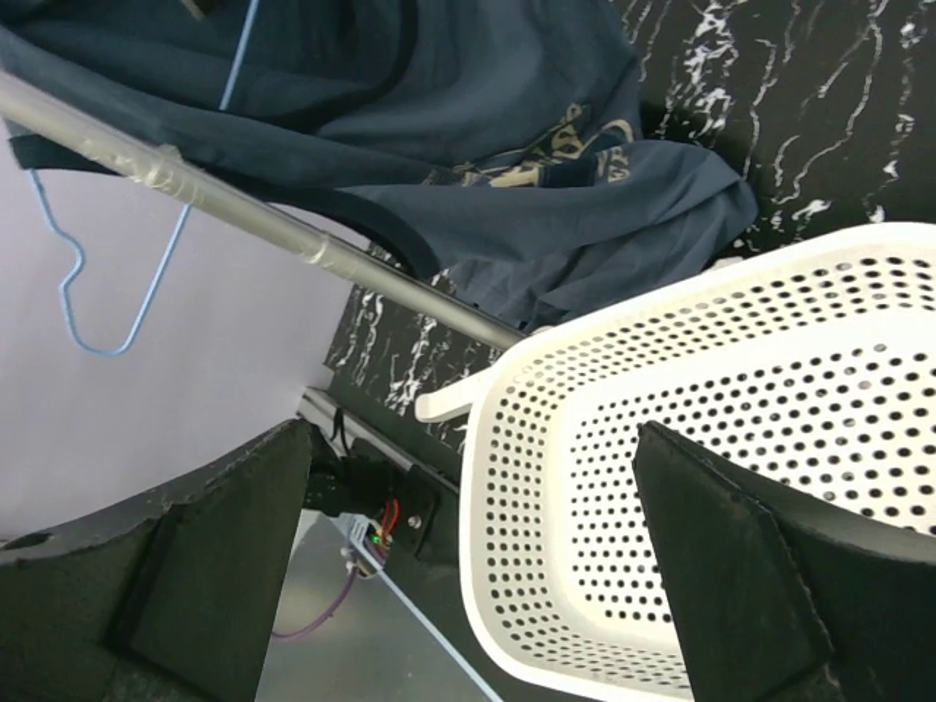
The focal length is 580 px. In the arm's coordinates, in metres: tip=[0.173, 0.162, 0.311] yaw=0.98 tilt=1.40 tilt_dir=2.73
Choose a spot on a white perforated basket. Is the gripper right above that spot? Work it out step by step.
White perforated basket: at (787, 359)
Going straight down, the gripper lands at: (843, 539)
Gap right in the image ≈ -0.003 m
Gap up in the image ≈ 0.116 m
Image right, in the arm's axes = (cos(yaw), sin(yaw)) = (cos(0.98), sin(0.98)) = (0.557, 0.830)
Image up, in the arm's axes = (-sin(yaw), cos(yaw)) = (-0.830, 0.557)
Move = gap right × image right + gap up × image up = -0.003 × (0.557, 0.830) + 0.116 × (-0.830, 0.557) = (-0.098, 0.062) m
Target = tip + move = (0.173, 0.162) + (-0.098, 0.062) = (0.075, 0.224) m
Length of the move = √((-0.098)² + 0.062²) = 0.116 m
Lined up (within 0.02 m)? 0.116 ≥ 0.02, so no
